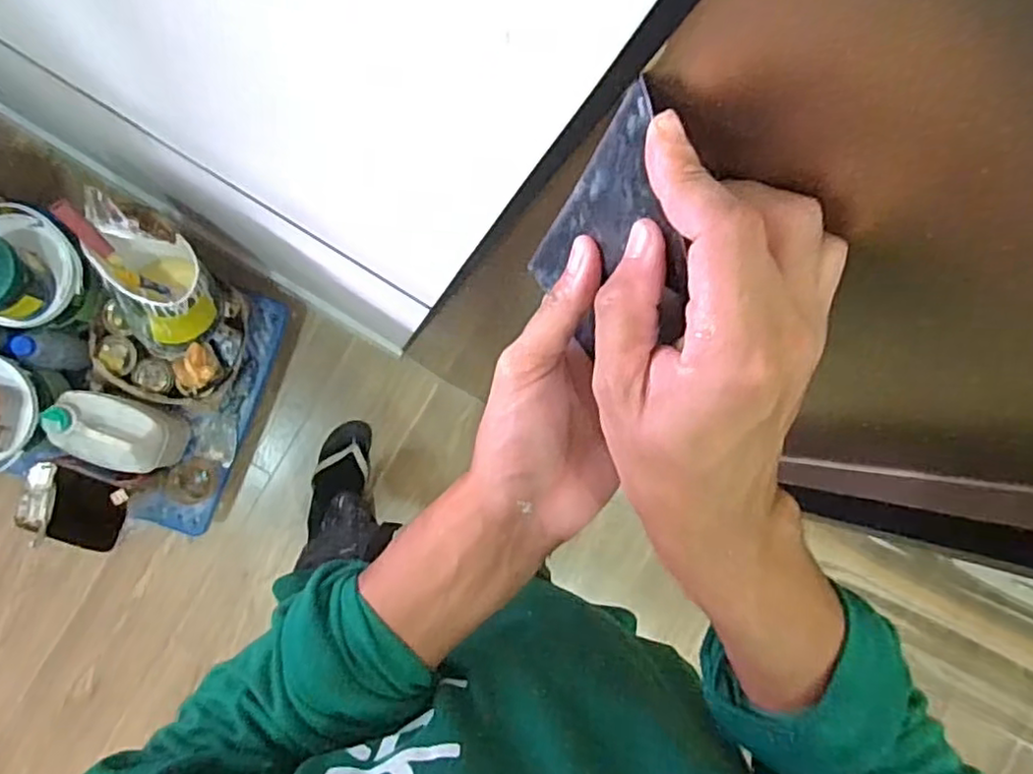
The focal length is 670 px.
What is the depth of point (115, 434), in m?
1.032
